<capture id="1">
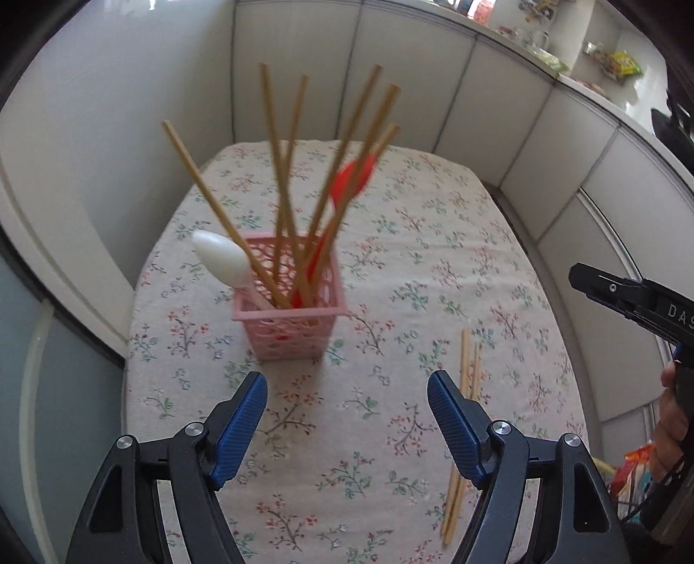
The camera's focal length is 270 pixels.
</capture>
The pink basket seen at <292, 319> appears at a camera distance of 185 mm.
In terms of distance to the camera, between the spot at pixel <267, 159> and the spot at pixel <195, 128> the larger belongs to the spot at pixel <195, 128>.
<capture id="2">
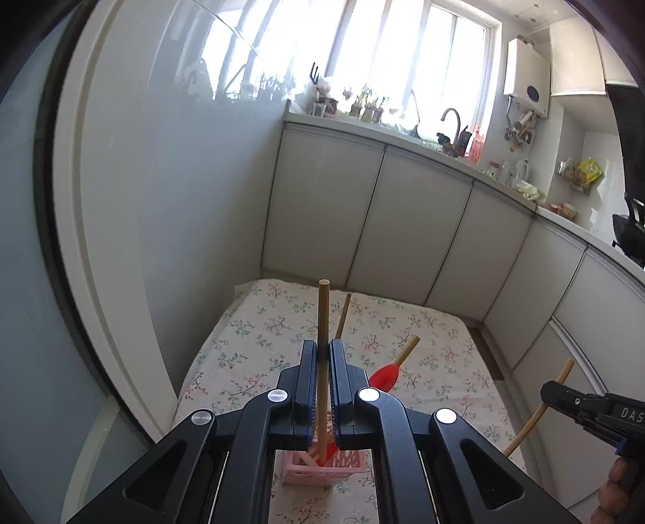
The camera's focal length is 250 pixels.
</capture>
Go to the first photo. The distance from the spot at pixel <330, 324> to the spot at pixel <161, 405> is 192 mm.
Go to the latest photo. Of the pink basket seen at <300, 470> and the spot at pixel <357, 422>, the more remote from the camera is the pink basket seen at <300, 470>.
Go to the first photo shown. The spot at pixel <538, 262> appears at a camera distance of 895 mm.
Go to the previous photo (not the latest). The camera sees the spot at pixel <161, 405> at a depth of 204 mm.
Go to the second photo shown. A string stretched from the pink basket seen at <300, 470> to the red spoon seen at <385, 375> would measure 125 mm.
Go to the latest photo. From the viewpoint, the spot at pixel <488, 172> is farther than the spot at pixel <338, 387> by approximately 1149 mm.
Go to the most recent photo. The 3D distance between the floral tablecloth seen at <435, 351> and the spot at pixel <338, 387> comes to 527 mm.
